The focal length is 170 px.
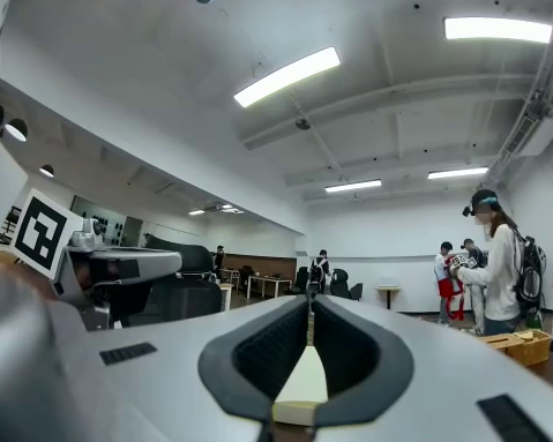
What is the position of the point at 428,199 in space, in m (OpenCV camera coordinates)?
(3.590, -0.480, 3.152)

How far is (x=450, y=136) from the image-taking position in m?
1.885

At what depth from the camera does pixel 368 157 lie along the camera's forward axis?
10.087 feet

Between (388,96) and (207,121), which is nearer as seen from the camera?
(388,96)

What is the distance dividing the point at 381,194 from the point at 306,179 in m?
1.883

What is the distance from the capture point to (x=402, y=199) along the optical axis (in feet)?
11.743

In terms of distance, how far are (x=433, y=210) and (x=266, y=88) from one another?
4.242 metres

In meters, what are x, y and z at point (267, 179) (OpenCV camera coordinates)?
(-0.219, -0.920, 3.838)

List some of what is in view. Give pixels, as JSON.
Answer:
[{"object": "folder", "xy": [305, 382]}]

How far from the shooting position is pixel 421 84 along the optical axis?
1.315 m

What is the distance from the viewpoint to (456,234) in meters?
2.640

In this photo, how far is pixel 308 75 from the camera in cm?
126.9

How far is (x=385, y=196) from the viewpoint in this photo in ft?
12.584

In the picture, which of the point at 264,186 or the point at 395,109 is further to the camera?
the point at 264,186

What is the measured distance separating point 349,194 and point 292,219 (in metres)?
1.625

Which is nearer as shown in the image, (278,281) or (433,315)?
(433,315)

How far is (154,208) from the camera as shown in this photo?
571.7cm

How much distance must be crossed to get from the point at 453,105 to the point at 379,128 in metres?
1.255
